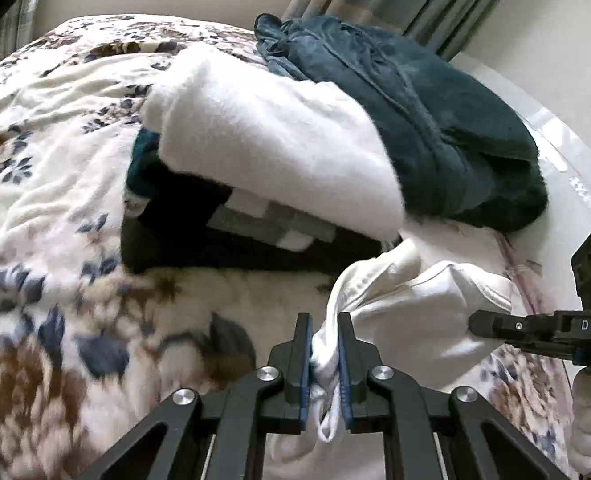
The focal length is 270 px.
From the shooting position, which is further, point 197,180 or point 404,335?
point 197,180

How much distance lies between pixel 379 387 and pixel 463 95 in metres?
0.634

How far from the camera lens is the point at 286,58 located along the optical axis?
1.800ft

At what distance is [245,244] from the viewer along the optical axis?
0.245 metres

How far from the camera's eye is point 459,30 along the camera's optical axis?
80.0cm

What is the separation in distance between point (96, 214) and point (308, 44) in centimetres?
56.9

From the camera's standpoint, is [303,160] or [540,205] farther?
[540,205]

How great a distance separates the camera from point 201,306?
23.3cm

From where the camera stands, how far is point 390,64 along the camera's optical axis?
1.629ft

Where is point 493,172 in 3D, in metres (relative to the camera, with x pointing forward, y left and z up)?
(0.489, -0.440, 0.157)

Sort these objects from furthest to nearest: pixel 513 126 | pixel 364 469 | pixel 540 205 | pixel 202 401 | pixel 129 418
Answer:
pixel 540 205, pixel 513 126, pixel 364 469, pixel 129 418, pixel 202 401

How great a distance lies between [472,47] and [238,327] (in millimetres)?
1497

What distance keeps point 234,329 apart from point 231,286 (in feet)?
0.141

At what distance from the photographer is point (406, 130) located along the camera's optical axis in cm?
42.1

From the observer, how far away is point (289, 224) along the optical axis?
23.6 centimetres

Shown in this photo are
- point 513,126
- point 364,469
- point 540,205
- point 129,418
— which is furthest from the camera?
point 540,205

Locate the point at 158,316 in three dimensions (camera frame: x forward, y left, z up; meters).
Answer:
(0.208, 0.118, -0.064)

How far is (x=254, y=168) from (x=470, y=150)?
1.585 feet

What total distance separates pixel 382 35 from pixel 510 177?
19.60 inches

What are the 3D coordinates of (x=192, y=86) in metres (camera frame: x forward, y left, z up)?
(0.155, 0.071, 0.102)

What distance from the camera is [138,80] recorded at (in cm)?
34.1

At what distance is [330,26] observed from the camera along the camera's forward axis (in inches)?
22.80

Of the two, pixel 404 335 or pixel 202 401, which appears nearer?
pixel 202 401
